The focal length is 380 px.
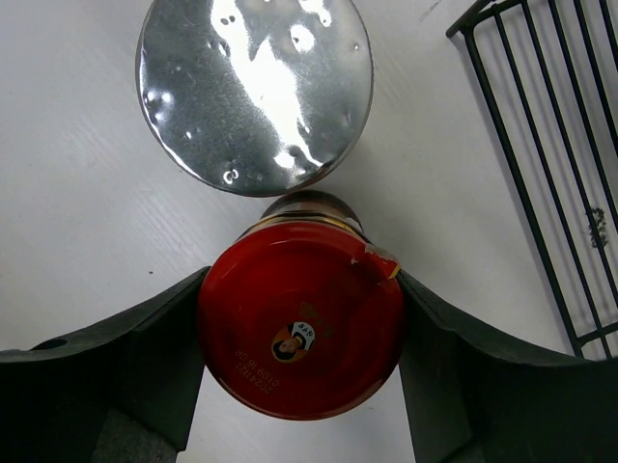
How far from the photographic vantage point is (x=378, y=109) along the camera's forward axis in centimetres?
23.1

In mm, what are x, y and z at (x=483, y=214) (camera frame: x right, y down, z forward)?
(106, -9, 242)

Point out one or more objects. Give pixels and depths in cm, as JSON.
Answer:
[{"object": "silver lid", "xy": [254, 92], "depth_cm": 8.9}]

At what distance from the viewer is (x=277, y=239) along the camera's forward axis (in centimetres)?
11.1

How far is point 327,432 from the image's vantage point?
0.892ft

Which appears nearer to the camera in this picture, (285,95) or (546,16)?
(285,95)

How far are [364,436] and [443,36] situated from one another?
0.272 metres

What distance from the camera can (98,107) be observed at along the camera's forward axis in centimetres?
23.1

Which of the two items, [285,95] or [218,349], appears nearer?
[285,95]

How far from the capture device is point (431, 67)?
226 mm

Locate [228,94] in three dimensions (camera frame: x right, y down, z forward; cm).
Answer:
(-2.1, -3.2, 8.9)

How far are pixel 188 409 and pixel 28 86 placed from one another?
0.750 ft

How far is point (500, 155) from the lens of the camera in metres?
0.235

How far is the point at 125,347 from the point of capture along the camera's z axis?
7.9 centimetres

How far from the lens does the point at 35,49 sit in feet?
0.739

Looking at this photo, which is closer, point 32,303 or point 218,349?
point 218,349

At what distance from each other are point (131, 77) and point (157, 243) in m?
0.104

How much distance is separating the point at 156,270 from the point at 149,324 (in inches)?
6.83
